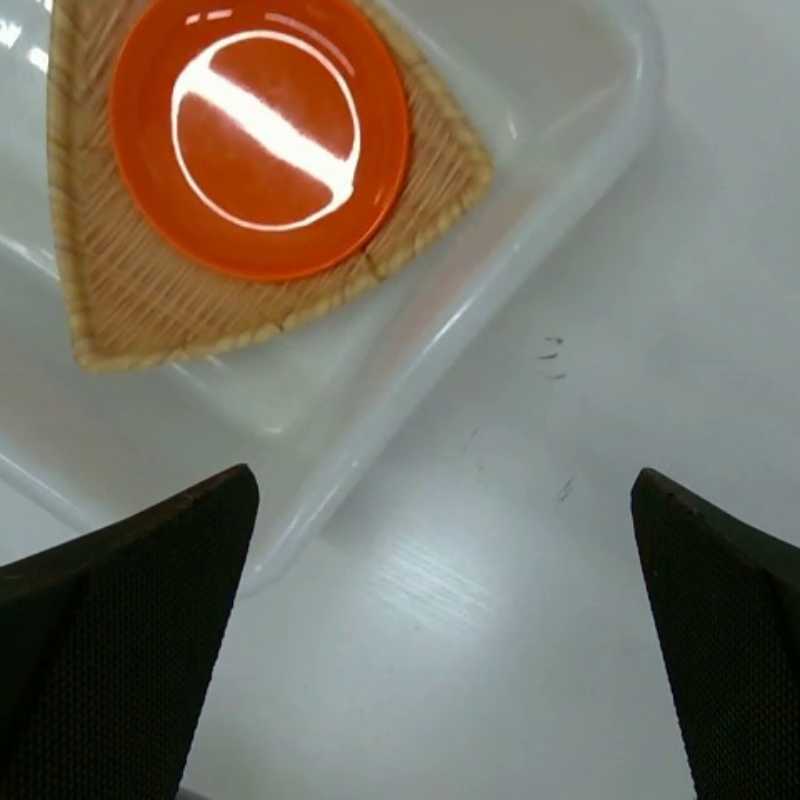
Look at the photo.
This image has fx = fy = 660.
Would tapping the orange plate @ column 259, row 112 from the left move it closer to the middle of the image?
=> yes
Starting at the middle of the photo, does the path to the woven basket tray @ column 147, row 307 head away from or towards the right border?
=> away from
